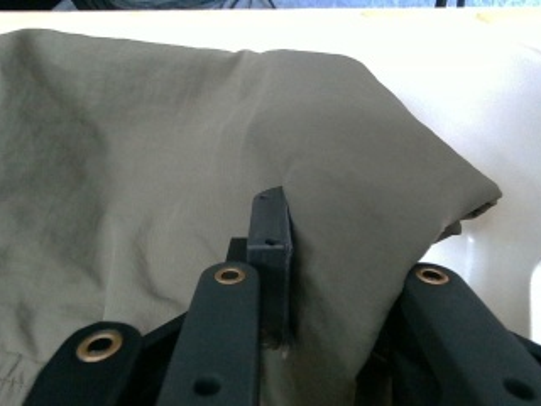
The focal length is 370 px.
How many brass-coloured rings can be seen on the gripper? There are three brass-coloured rings.
I want to know how far pixel <421, 305> is from the camera. Reply in plain English. I'd estimate 63 mm.
What's the 3D distance the fabric seen at <169, 159> to pixel <193, 171>? Reply in plain English. Estimated: 16 mm.
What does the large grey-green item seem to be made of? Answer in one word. Fabric
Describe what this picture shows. A black robot gripper is at a piece of grey-green cloth that lies on a white surface.
